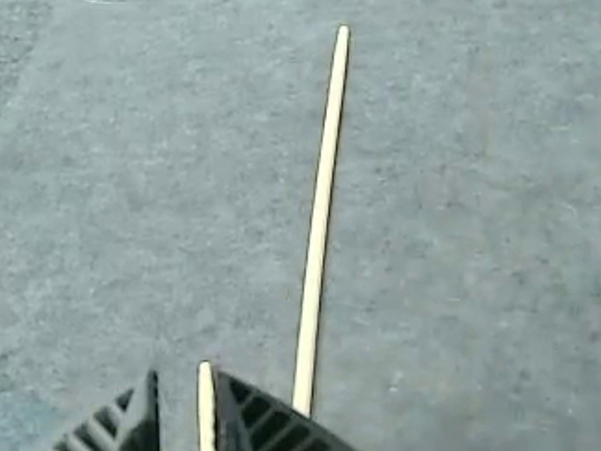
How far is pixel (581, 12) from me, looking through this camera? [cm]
~37.2 centimetres.
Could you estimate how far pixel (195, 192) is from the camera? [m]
~0.321 metres.
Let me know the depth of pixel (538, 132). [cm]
~32.7 centimetres.
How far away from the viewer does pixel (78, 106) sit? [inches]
~14.2 inches.
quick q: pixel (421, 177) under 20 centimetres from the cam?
Nope.
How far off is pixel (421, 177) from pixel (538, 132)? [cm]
~4.9 centimetres.
